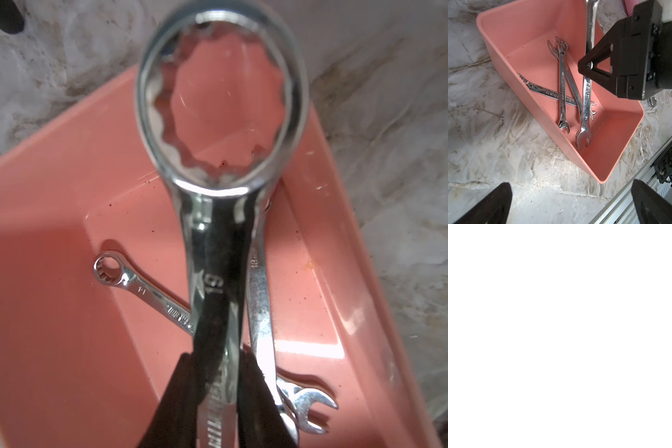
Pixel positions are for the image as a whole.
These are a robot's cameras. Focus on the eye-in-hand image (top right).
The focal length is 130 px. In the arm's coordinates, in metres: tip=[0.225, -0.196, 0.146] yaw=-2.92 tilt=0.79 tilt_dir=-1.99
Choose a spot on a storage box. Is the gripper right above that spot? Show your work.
Storage box: at (514, 33)
Spot straight below the gripper: (530, 159)
Gap right in the picture ≈ -0.039 m
Gap up in the picture ≈ 0.166 m
Picture right, in the arm's axes = (cos(yaw), sin(yaw)) = (cos(-2.92), sin(-2.92)) = (-0.976, -0.220)
Picture up, in the arm's axes = (-sin(yaw), cos(yaw)) = (0.220, -0.976)
Move = gap right · picture right + gap up · picture up = -0.039 · (-0.976, -0.220) + 0.166 · (0.220, -0.976) = (0.075, -0.153) m
Target = tip + move = (0.225, -0.196) + (0.075, -0.153) = (0.300, -0.349) m
Length of the move = √(0.075² + (-0.153)²) = 0.170 m
Lined up (within 0.02 m)? 0.170 ≥ 0.02, so no
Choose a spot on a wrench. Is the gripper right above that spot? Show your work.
Wrench: at (587, 100)
Spot straight below the gripper: (530, 159)
Gap right in the picture ≈ 0.076 m
Gap up in the picture ≈ 0.091 m
Picture right, in the arm's axes = (cos(yaw), sin(yaw)) = (cos(-2.92), sin(-2.92)) = (-0.976, -0.220)
Picture up, in the arm's axes = (-sin(yaw), cos(yaw)) = (0.220, -0.976)
Move = gap right · picture right + gap up · picture up = 0.076 · (-0.976, -0.220) + 0.091 · (0.220, -0.976) = (-0.054, -0.106) m
Target = tip + move = (0.225, -0.196) + (-0.054, -0.106) = (0.171, -0.302) m
Length of the move = √((-0.054)² + (-0.106)²) = 0.119 m
Lined up (within 0.02 m)? 0.119 ≥ 0.02, so no
